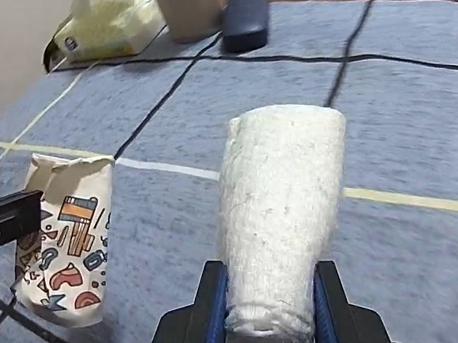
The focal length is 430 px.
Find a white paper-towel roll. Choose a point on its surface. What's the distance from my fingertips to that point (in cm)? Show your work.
Where the fingertips would meet: pixel (265, 287), depth: about 12.9 cm
White paper-towel roll: pixel (282, 159), depth: about 14.6 cm
Ahead = object depth - fingertip depth = 14.6 - 12.9 = 1.7 cm
Right of the fingertips: about 0.6 cm
Down from the fingertips: about -4.0 cm
Total distance = sqrt(ahead^2 + right^2 + down^2) = sqrt(1.7^2 + 0.6^2 + (-4.0)^2) = 4.4 cm
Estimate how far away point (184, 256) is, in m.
0.26
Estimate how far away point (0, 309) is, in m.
0.26
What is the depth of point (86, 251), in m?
0.18
